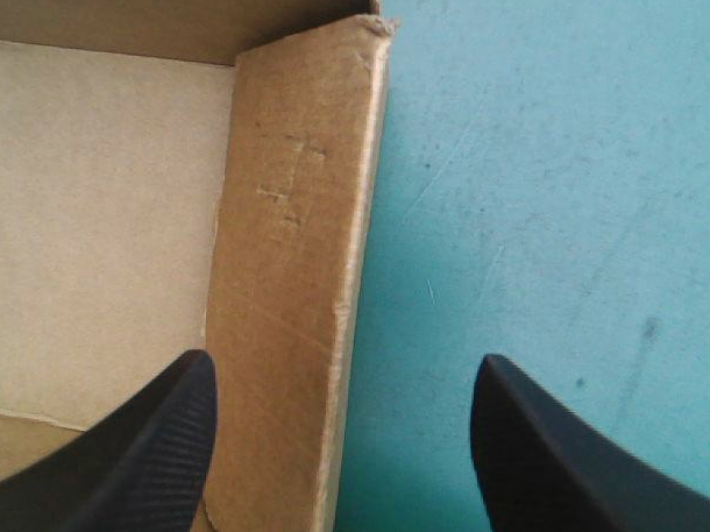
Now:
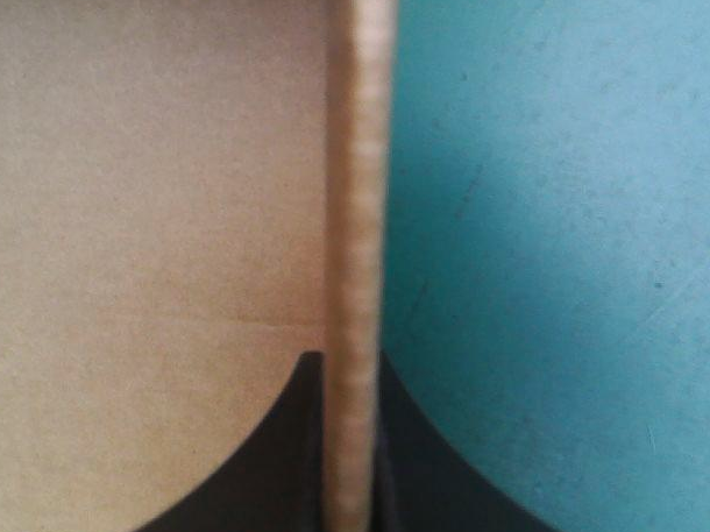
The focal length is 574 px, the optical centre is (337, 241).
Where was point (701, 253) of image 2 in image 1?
[457, 133]
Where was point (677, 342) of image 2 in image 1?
[446, 210]
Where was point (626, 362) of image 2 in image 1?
[410, 233]
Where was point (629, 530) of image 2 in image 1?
[424, 371]
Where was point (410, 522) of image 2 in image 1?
on the gripper
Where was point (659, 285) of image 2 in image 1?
[429, 165]
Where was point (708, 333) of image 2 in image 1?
[468, 199]
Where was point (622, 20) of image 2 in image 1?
out of view
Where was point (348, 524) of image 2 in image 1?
moved
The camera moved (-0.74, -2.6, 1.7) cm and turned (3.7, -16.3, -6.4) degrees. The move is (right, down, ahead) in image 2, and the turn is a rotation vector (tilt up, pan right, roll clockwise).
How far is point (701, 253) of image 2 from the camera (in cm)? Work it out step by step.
Same point in image 1: (457, 133)
Lens distortion: small
Without the rotation = (457, 133) rotated by (-3.7, 16.3, 6.4) degrees = (652, 186)
Disparity in y = 186 - 253 = -67 px
Pixels from centre = 186 - 241 = -55 px
Depth = (focal length * move down - pixels from centre * move ahead) / disparity = (574 * (-2.6) - (-55) * 1.7) / (-67) = (-1492.4 - (-93.5)) / (-67) = -1398.9 / (-67) = 20.9 cm
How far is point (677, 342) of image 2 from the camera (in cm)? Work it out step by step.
Same point in image 1: (446, 210)
Lens distortion: small
Without the rotation = (446, 210) rotated by (-3.7, 16.3, 6.4) degrees = (631, 269)
Disparity in y = 269 - 342 = -73 px
Pixels from centre = 269 - 241 = 28 px
Depth = (focal length * move down - pixels from centre * move ahead) / disparity = (574 * (-2.6) - 28 * 1.7) / (-73) = (-1492.4 - 47.6) / (-73) = -1540 / (-73) = 21.1 cm
